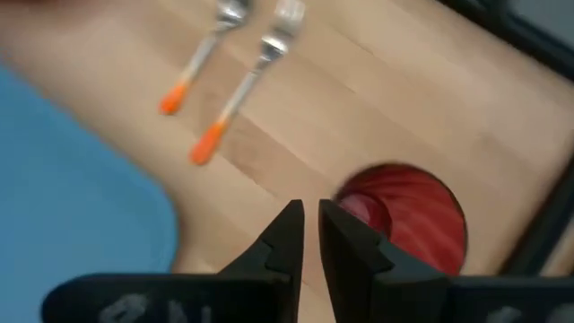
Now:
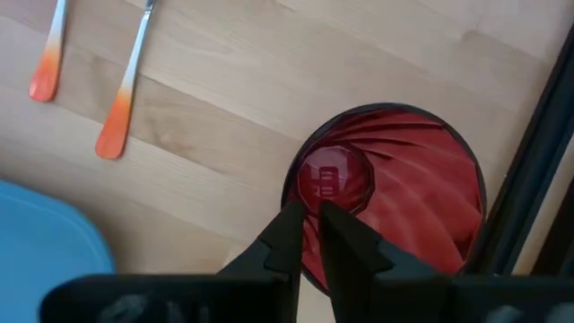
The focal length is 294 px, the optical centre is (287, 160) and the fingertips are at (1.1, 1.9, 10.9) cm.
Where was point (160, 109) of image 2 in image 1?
[244, 139]
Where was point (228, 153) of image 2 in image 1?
[281, 181]
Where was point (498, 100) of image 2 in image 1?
[503, 194]
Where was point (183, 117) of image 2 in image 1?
[257, 147]
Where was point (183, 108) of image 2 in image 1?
[259, 141]
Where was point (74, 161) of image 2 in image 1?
[170, 160]
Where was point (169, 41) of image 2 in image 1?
[265, 95]
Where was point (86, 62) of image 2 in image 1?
[204, 94]
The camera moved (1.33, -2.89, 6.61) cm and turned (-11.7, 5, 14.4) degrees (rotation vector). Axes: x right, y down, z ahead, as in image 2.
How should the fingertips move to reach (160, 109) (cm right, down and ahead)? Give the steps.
Same point in image 1: (244, 139)
Lens distortion: small
Without the rotation = (244, 139) rotated by (11.7, -5, -14.4) degrees = (204, 92)
Shift in x = 204 - 160 = 44 px
Pixels from centre = 204 - 287 = -83 px
Depth = (focal length · move right - pixels from centre · move ahead) / shift = (294 · 1.33 - (-83) · 6.61) / 44 = (391.02 - (-548.63)) / 44 = 939.65 / 44 = 21.4 cm
Right of the camera = (x - centre x) · depth / focal length = (160 - 287) · 21.4 / 294 = -9.2 cm
Down from the camera = (y - centre y) · depth / focal length = (109 - 160) · 21.4 / 294 = -3.7 cm
Offset = (right, down, depth) - fingertips = (-9.2, -3.7, 21.4) - (1.1, 1.9, 10.9) = (-10.3, -5.6, 10.5) cm
Would the fingertips close on that exact spot? no
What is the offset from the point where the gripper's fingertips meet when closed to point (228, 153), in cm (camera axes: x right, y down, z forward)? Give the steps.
Same point in image 1: (281, 181)
Lens distortion: small
Without the rotation = (281, 181) rotated by (11.7, -5, -14.4) degrees = (253, 125)
Shift in y = 125 - 153 = -28 px
Pixels from centre = 125 - 160 = -35 px
Depth = (focal length · move down - pixels from centre · move ahead) / shift = (294 · (-2.89) - (-35) · 6.61) / (-28) = (-849.66 - (-231.35)) / (-28) = -618.31 / (-28) = 22.1 cm
Right of the camera = (x - centre x) · depth / focal length = (228 - 287) · 22.1 / 294 = -4.4 cm
Down from the camera = (y - centre y) · depth / focal length = (153 - 160) · 22.1 / 294 = -0.5 cm
Offset = (right, down, depth) - fingertips = (-4.4, -0.5, 22.1) - (1.1, 1.9, 10.9) = (-5.5, -2.4, 11.2) cm
Would the fingertips close on that exact spot? no
